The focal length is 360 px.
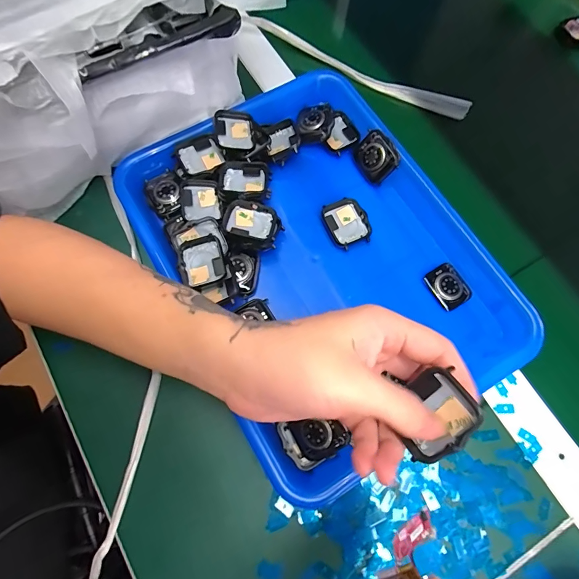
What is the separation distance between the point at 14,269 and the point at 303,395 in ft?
0.69

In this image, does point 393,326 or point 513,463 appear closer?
point 393,326

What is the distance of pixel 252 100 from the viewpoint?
352 mm

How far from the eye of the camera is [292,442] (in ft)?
0.93

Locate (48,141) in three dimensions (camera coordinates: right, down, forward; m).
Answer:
(-0.181, -0.111, 0.272)

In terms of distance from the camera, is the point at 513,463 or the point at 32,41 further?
the point at 513,463

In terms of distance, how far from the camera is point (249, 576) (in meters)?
0.27

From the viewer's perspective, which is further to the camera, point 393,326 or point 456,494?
point 456,494

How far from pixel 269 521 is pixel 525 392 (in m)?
0.23

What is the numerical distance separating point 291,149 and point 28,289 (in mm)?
237

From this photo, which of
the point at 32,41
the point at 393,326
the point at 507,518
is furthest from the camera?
the point at 507,518

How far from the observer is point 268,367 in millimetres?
177

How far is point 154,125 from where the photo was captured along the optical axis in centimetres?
33.3

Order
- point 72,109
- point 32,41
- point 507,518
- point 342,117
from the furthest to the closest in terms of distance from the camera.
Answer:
point 342,117, point 507,518, point 72,109, point 32,41

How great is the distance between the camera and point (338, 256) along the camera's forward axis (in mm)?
332

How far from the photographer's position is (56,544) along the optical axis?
28.8cm

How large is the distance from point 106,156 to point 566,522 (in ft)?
1.59

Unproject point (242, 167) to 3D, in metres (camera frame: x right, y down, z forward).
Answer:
(-0.043, -0.112, 0.332)

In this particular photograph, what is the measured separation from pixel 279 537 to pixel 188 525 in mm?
71

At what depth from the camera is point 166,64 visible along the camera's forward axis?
27.3 centimetres

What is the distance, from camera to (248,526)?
0.28 m

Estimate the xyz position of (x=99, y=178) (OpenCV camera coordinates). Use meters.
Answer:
(-0.182, -0.107, 0.346)
